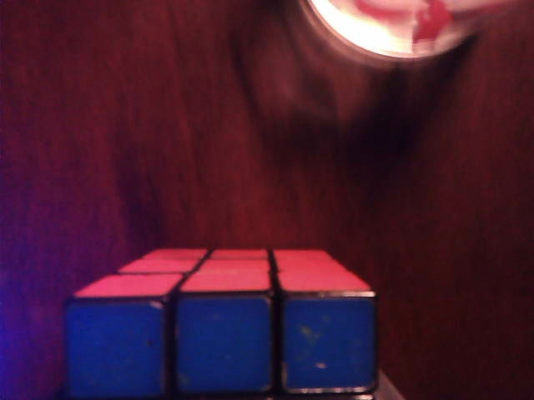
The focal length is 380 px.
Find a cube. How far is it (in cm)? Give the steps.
Pixel: (118, 318)
Endpoints: (66, 336), (171, 336)
Apparent span = 171 − 66 = 105 px
Real span ≈ 1.9 cm
Depth = focal length × real span ÷ apparent span = 380 × 1.9 ÷ 105 = 6.9 cm
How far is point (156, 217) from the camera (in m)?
0.129
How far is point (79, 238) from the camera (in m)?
0.128
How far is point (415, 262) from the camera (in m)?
0.134
